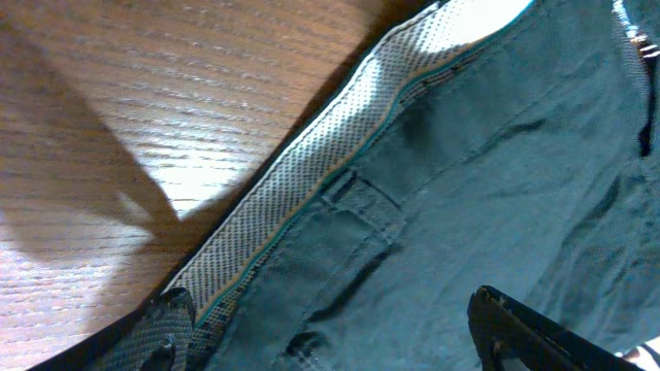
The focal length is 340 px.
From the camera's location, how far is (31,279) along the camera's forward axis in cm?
9.2

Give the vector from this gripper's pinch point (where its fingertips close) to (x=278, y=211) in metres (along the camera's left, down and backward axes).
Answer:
(0.018, -0.025, -0.019)

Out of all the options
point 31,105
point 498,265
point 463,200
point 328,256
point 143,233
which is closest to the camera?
point 31,105

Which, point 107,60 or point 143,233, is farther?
point 143,233

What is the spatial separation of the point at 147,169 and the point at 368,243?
3.14 inches

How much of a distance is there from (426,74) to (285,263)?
0.082m

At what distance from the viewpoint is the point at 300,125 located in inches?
4.13

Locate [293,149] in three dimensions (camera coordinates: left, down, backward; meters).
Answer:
(0.013, -0.011, -0.105)

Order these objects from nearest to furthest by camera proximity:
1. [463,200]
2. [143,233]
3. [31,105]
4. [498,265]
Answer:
1. [31,105]
2. [143,233]
3. [463,200]
4. [498,265]

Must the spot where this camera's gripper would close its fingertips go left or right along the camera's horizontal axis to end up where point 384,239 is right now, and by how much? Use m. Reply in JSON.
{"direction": "right", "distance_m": 0.021}

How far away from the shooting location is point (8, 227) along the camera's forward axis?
0.272 ft

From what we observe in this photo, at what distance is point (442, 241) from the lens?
0.521ft

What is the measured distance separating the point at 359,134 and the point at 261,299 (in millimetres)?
68

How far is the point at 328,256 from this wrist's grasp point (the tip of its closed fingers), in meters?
0.030

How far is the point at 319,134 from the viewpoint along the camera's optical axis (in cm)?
10.6

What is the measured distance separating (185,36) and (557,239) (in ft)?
0.753

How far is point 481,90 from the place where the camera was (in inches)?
4.87

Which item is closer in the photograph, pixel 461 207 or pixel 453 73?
pixel 453 73

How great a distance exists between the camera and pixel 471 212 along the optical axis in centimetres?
15.9

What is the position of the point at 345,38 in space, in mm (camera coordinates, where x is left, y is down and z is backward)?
(-4, -43, -96)

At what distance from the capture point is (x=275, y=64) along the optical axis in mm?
92

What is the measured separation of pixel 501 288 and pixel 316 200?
150mm

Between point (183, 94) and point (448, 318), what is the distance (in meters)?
0.179

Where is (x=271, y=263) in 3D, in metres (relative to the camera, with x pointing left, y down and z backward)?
(0.022, 0.027, -0.119)

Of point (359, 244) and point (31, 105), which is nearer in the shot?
point (31, 105)

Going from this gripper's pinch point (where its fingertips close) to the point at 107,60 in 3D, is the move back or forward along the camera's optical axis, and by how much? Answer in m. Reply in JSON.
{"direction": "back", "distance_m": 0.021}

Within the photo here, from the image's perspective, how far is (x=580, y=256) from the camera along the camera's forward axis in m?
0.231
